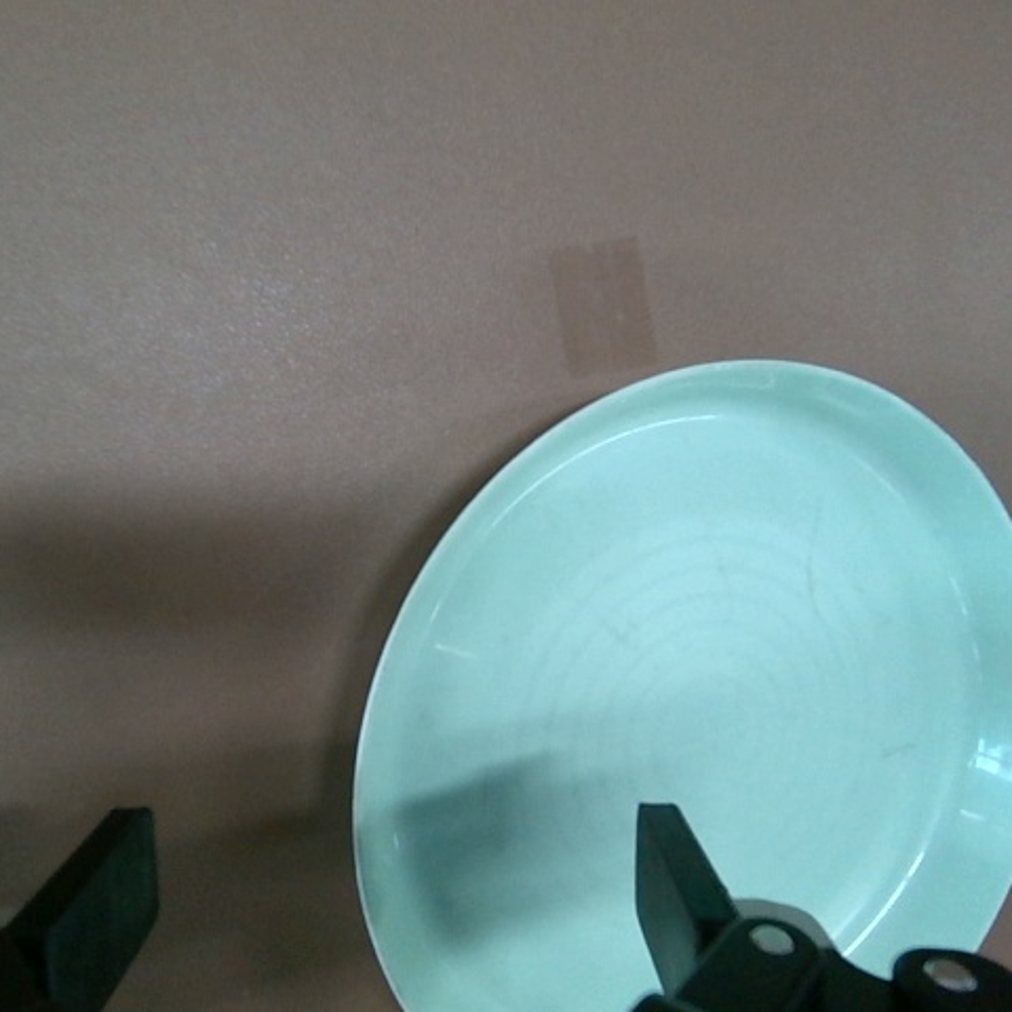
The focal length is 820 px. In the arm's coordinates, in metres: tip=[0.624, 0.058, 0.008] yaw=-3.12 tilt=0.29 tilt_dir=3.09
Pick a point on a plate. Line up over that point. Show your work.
Plate: pixel (743, 599)
Going straight down, the gripper lands at: (387, 807)
Offset right in the picture ~ 0.091 m
Offset up in the picture ~ 0.035 m
Picture right, in the arm's axes = (cos(yaw), sin(yaw)) = (cos(-3.12), sin(-3.12)) = (-1.000, -0.022)
Picture up, in the arm's axes = (-sin(yaw), cos(yaw)) = (0.022, -1.000)
Move = offset right * picture right + offset up * picture up = 0.091 * (-1.000, -0.022) + 0.035 * (0.022, -1.000) = (-0.090, -0.037) m
New position = tip + move = (0.624, 0.058) + (-0.090, -0.037) = (0.534, 0.021) m
Distance to move = sqrt((-0.090)**2 + (-0.037)**2) = 0.097 m
Lined up already (within 0.02 m)? 0.097 >= 0.02, so no
